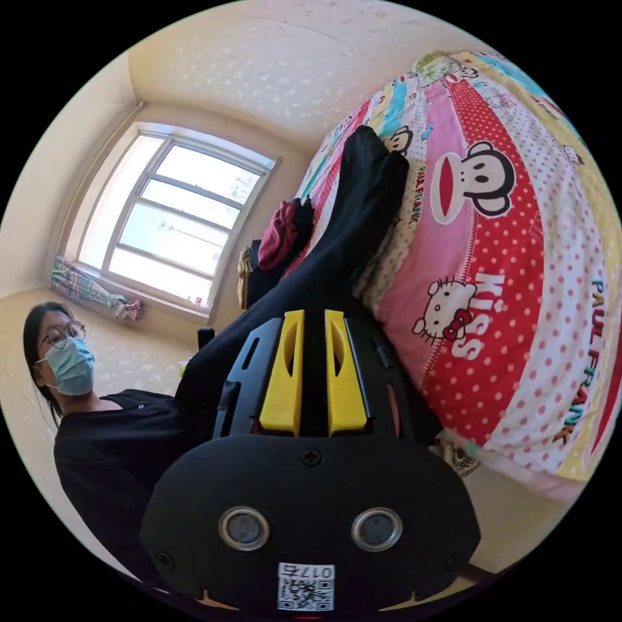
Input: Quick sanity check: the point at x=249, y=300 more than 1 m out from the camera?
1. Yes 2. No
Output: 2
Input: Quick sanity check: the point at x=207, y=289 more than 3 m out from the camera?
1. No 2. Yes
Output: 1
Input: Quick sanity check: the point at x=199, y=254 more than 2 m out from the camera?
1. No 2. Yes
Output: 1
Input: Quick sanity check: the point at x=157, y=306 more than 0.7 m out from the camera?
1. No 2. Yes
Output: 2
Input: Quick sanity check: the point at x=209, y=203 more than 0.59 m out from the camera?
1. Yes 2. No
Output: 1
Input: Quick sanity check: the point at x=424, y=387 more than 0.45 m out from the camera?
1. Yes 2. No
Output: 2
